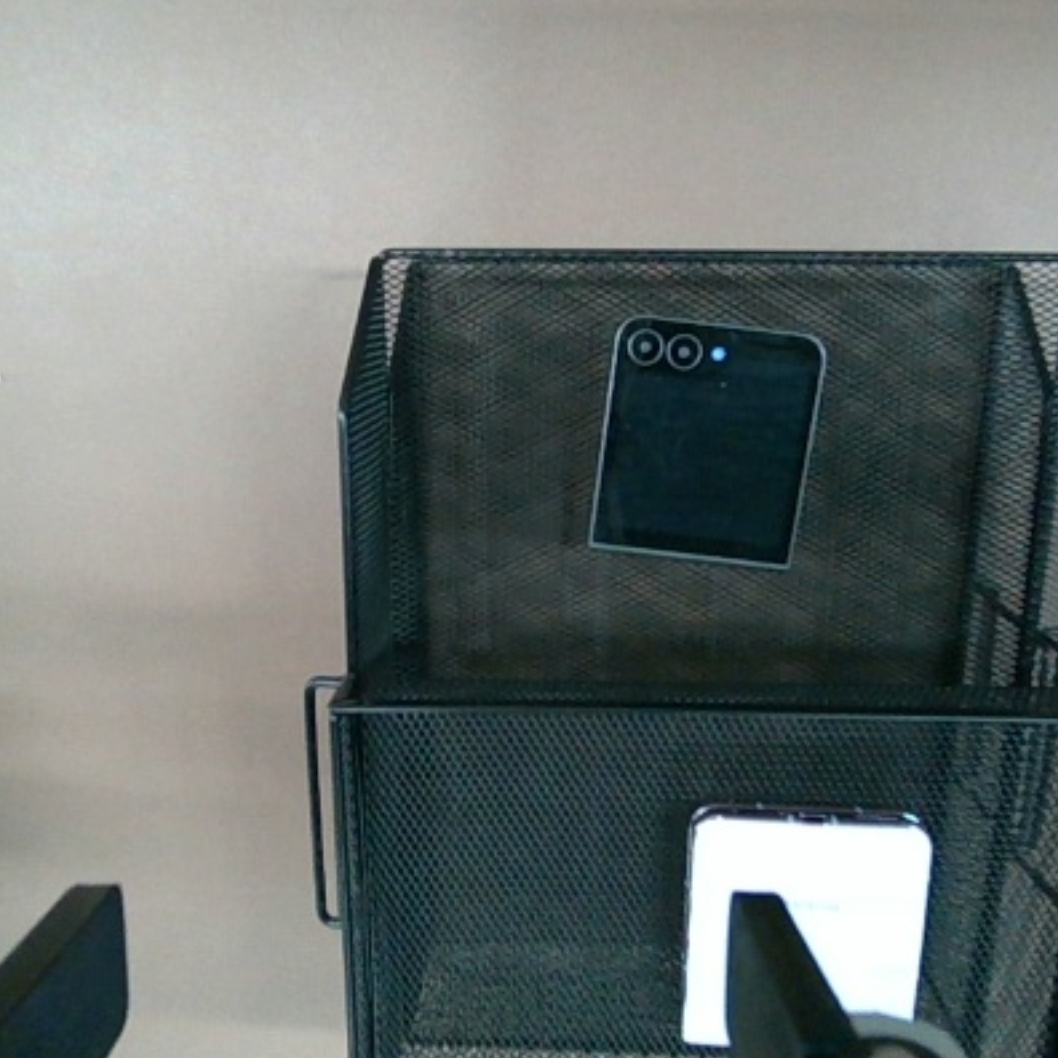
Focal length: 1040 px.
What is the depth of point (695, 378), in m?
0.352
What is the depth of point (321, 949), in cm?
50.2
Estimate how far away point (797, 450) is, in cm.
35.7
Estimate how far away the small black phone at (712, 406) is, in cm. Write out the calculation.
Real span ≈ 8.1 cm
Opposite edges: (694, 557), (722, 324)
Span in the image = √((722 − 694)² + (557 − 324)²) = 235 px
Distance = focal length × real span / span in the image = 1040 × 8.1 / 235 = 35.8 cm
